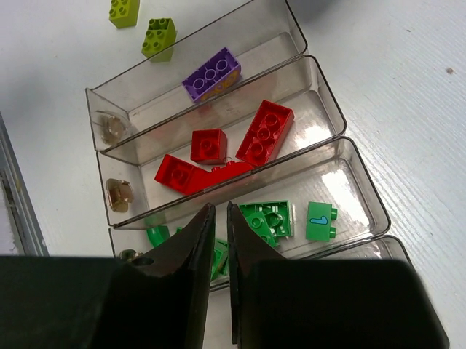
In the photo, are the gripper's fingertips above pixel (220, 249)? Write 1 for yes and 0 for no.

1

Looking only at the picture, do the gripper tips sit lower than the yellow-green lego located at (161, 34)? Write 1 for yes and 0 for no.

1

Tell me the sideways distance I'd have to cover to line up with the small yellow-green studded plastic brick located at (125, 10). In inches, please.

5.5 to the left

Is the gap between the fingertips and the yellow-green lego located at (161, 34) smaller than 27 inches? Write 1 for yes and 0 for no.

1

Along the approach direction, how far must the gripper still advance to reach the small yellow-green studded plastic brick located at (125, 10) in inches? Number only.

13.1

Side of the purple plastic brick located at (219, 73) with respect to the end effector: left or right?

left

